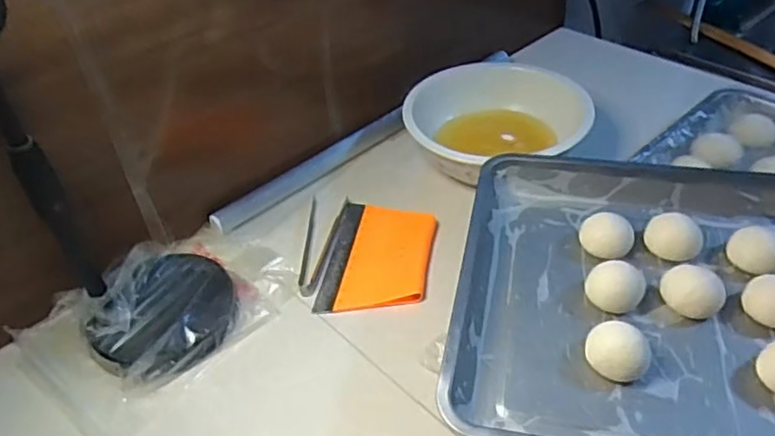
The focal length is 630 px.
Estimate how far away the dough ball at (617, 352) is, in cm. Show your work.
Edge pixels: (584, 351), (651, 351)
Actual size across the line of sight ≈ 6.3 cm
Apparent size = 651 - 584 = 67 px
Distance = focal length × actual size / apparent size = 630 × 6.3 / 67 = 59.2 cm
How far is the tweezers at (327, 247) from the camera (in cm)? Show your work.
Edge pixels: (346, 197), (311, 295)
Actual size across the line of sight ≈ 13.6 cm
Apparent size = √((346 - 311)² + (295 - 197)²) = 104 px
Distance = focal length × actual size / apparent size = 630 × 13.6 / 104 = 82.4 cm
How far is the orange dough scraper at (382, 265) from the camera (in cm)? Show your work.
Edge pixels: (313, 312), (434, 216)
Actual size across the line of sight ≈ 19.6 cm
Apparent size = √((434 - 313)² + (312 - 216)²) = 154 px
Distance = focal length × actual size / apparent size = 630 × 19.6 / 154 = 80.2 cm
